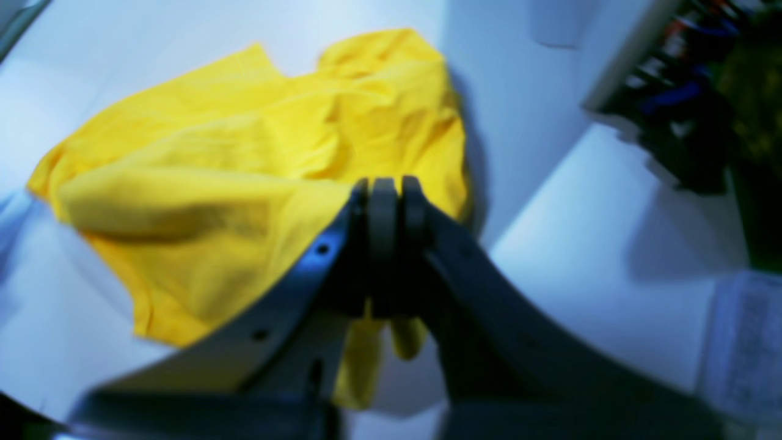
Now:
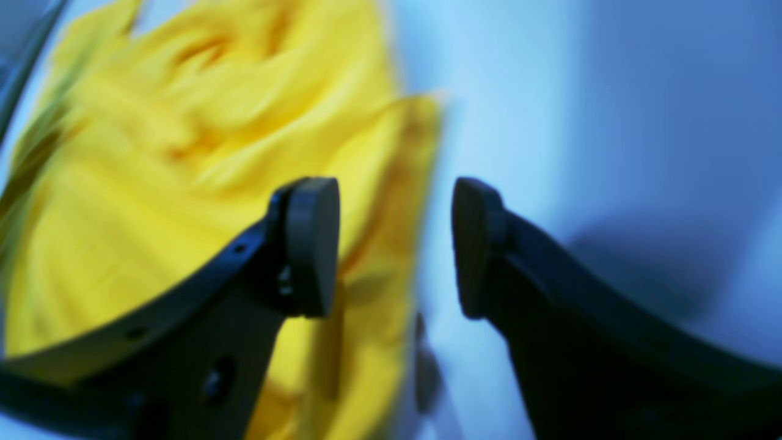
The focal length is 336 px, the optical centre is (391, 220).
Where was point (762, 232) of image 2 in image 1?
[490, 234]
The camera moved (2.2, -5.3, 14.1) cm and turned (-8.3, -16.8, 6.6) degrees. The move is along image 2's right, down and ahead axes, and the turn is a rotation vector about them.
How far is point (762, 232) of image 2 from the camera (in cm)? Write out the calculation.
Match in image 1: (490, 234)
Lens distortion: too large to triangulate
Depth ≈ 14.7 cm
